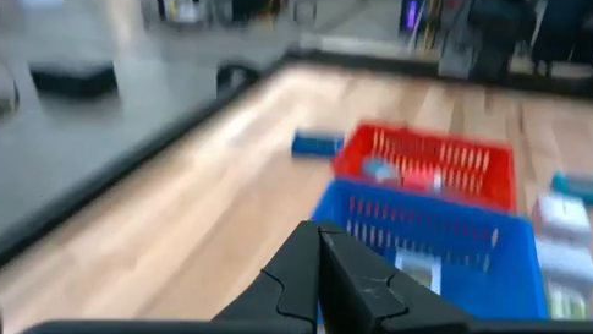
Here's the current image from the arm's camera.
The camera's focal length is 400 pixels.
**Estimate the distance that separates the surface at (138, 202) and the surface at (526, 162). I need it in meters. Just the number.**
0.447

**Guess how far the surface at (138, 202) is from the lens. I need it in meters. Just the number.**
0.406

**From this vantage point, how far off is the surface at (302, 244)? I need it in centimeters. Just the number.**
8.8

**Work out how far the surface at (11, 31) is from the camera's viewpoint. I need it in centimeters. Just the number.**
442.7

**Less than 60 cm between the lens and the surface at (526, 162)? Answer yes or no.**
yes

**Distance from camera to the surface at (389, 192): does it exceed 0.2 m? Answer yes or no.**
yes

